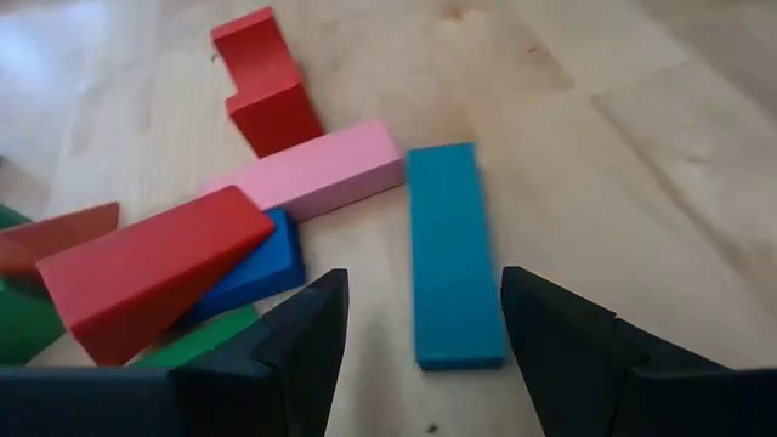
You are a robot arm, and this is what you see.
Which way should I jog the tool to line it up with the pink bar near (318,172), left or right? Looks like left.
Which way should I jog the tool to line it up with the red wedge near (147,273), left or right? Looks like left.
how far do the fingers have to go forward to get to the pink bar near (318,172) 4.2 cm from the fingertips.
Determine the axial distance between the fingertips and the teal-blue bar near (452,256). Roughly 0.9 cm.
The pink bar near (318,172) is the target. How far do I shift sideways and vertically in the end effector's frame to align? Go 3.6 cm left and 2.4 cm up.
